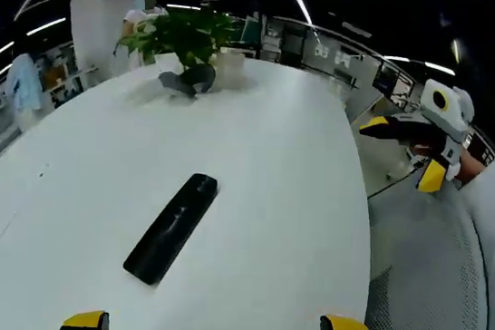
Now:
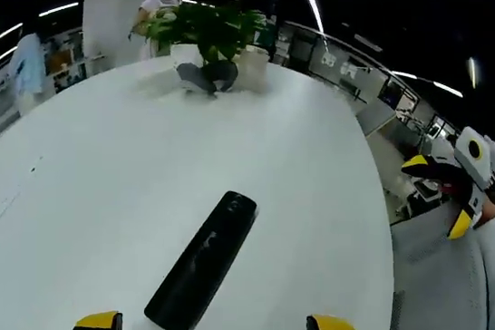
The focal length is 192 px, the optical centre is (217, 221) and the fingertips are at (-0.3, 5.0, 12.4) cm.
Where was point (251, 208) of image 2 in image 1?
[214, 186]
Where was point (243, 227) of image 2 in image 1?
[208, 201]
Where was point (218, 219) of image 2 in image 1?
[187, 197]
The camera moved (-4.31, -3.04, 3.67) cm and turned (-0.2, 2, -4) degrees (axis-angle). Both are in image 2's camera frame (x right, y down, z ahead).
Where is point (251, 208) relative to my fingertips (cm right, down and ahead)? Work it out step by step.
In image 1: (214, 186)
Lens distortion: small
With the camera's turn undone = (214, 186) rotated by (0.2, -2, 4) degrees = (210, 185)
Disparity in x = 210 - 251 = -41 px
Pixels from centre = 210 - 217 = -7 px
Depth = (focal length * move right - pixels from centre * move ahead) / disparity = (192 * (-4.31) - (-7) * 3.67) / (-41) = (-827.52 - (-25.69)) / (-41) = -801.83 / (-41) = 19.6 cm
Right of the camera = (x - centre x) * depth / focal length = (251 - 217) * 19.6 / 192 = 3.5 cm
Down from the camera = (y - centre y) * depth / focal length = (208 - 221) * 19.6 / 192 = -1.3 cm
From the fingertips = (right, down, depth) - fingertips = (3.5, -1.3, 19.6) - (-0.3, 5.0, 12.4) = (3.8, -6.3, 7.2) cm
Between the fingers? no
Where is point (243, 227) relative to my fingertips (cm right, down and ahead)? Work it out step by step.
In image 1: (208, 201)
Lens distortion: small
With the camera's turn undone = (208, 201) rotated by (0.2, -2, 4) degrees = (203, 199)
Disparity in x = 203 - 243 = -40 px
Pixels from centre = 203 - 217 = -14 px
Depth = (focal length * move right - pixels from centre * move ahead) / disparity = (192 * (-4.31) - (-14) * 3.67) / (-40) = (-827.52 - (-51.38)) / (-40) = -776.14 / (-40) = 19.4 cm
Right of the camera = (x - centre x) * depth / focal length = (243 - 217) * 19.4 / 192 = 2.6 cm
Down from the camera = (y - centre y) * depth / focal length = (227 - 221) * 19.4 / 192 = 0.6 cm
From the fingertips = (right, down, depth) - fingertips = (2.6, 0.6, 19.4) - (-0.3, 5.0, 12.4) = (2.9, -4.4, 7.0) cm
Between the fingers? no
